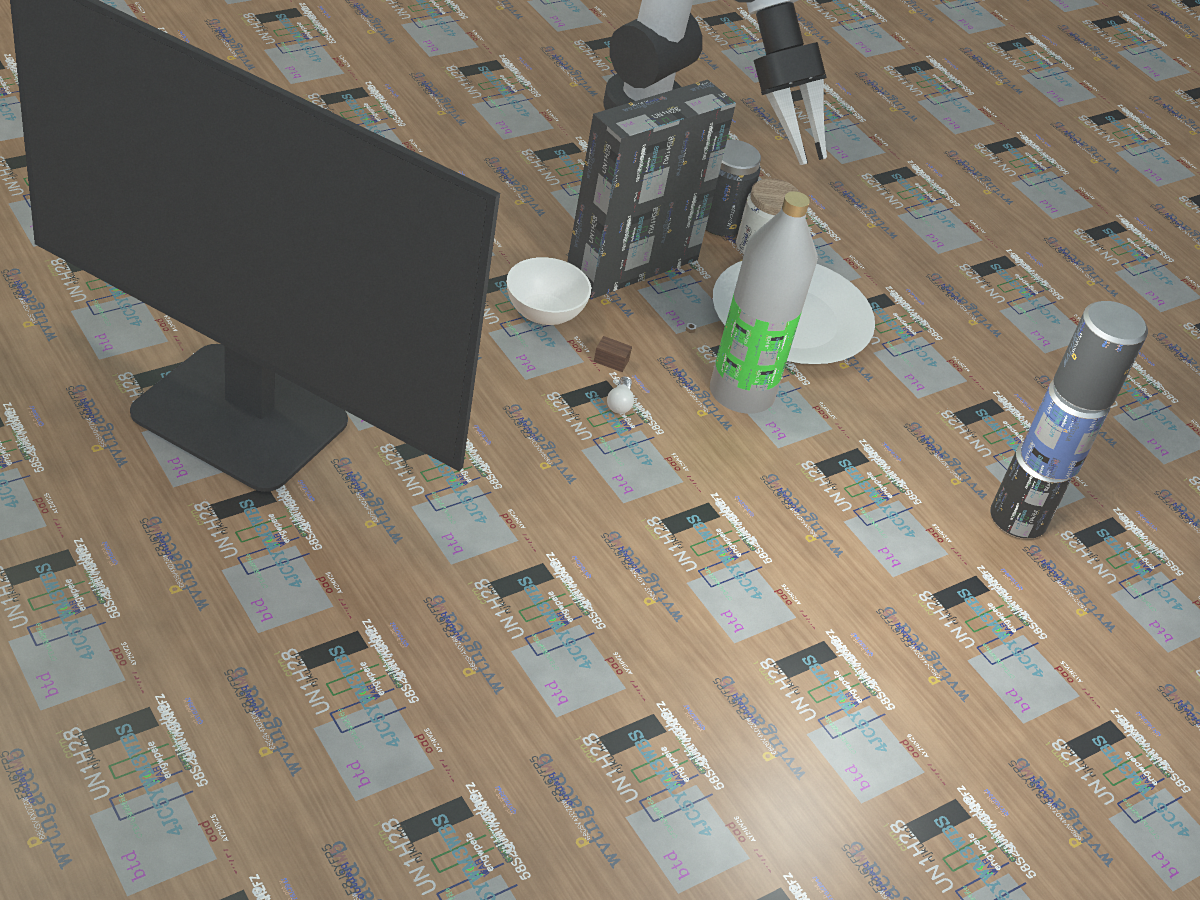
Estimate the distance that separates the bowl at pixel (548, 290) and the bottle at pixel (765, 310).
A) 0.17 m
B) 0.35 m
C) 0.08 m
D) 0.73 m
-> B
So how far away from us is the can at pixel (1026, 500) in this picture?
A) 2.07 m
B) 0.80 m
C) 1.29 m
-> A
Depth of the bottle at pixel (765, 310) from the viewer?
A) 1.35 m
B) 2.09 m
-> B
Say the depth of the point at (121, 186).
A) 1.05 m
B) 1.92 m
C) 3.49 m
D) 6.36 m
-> B
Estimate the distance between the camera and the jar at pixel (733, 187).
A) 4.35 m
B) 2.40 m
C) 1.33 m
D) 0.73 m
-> B
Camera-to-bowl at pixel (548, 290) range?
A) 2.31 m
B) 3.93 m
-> A
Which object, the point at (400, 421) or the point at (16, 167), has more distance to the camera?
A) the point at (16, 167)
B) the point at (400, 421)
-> A
